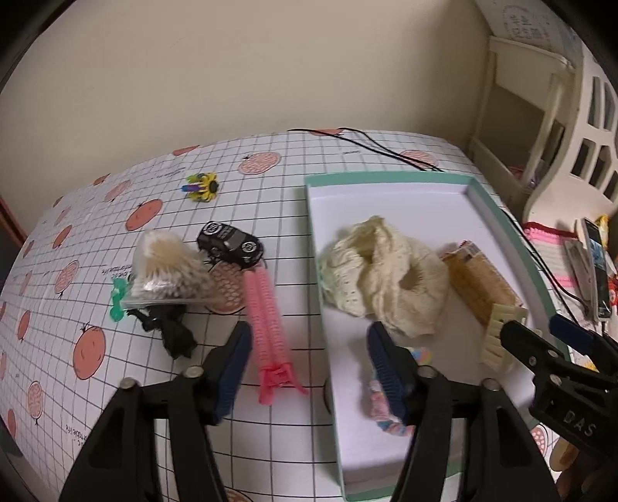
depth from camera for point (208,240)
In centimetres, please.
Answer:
About 21.2 centimetres.
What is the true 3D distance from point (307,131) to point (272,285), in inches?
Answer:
~13.2 inches
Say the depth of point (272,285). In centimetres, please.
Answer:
Point (272,285) sits about 20.8 centimetres away.
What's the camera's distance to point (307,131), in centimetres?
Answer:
Looks like 40.0 centimetres.
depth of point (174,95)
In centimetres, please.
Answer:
Roughly 34.8 centimetres.
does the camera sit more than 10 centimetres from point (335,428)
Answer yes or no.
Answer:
Yes.
